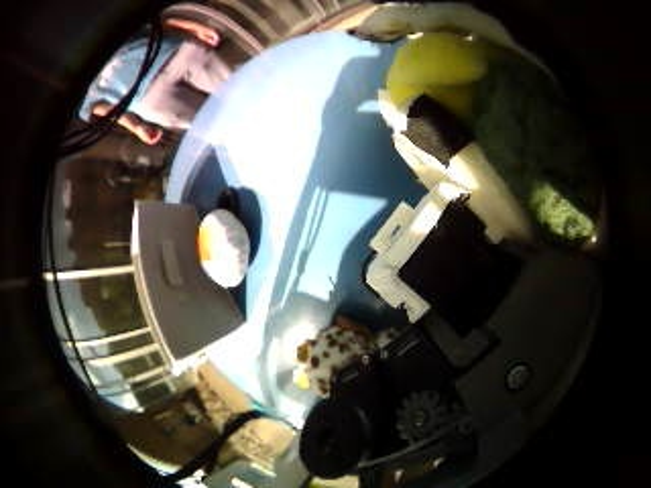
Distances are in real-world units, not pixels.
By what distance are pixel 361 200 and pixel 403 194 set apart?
1.98 inches

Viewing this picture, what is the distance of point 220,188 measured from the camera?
0.903ft

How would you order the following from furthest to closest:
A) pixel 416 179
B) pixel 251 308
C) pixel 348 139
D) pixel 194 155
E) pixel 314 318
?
pixel 194 155 → pixel 251 308 → pixel 314 318 → pixel 348 139 → pixel 416 179

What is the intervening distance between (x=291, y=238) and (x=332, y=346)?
0.489 feet

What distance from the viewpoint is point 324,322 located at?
8.07 inches

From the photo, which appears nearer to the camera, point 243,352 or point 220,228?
point 220,228

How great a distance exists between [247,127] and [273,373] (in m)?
0.516

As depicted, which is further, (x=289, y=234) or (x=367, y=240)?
(x=289, y=234)

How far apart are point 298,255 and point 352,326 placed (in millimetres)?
120

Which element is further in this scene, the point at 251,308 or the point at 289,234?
the point at 251,308

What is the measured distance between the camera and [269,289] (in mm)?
238

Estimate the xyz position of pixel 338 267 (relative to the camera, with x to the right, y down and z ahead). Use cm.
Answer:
(1.7, 3.4, 19.3)

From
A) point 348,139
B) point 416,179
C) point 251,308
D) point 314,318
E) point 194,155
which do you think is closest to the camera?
point 416,179

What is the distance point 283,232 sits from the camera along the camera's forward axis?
22.0 centimetres

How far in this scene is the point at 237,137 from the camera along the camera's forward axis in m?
0.255

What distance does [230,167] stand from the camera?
26.2 cm

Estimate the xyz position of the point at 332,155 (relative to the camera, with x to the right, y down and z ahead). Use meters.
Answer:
(0.010, -0.112, 0.188)

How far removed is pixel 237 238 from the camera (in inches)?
7.89

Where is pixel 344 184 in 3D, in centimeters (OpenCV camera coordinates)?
(2.5, -7.0, 18.5)

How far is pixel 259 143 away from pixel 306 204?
0.510 feet

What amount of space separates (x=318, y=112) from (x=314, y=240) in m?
0.194

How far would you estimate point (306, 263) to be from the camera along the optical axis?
21.0cm

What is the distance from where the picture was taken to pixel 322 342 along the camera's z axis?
0.166 meters
